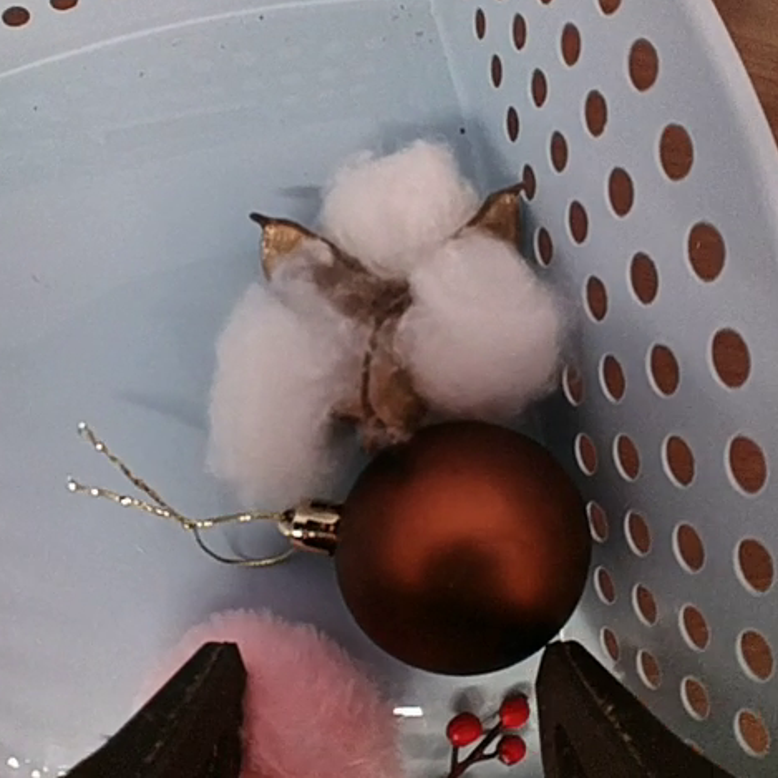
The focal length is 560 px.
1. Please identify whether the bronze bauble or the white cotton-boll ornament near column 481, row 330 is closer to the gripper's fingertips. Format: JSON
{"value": "bronze bauble"}
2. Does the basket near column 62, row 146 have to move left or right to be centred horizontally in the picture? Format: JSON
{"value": "right"}
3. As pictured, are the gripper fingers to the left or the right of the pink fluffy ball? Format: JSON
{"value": "right"}
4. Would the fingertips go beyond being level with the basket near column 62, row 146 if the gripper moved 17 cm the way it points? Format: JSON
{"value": true}
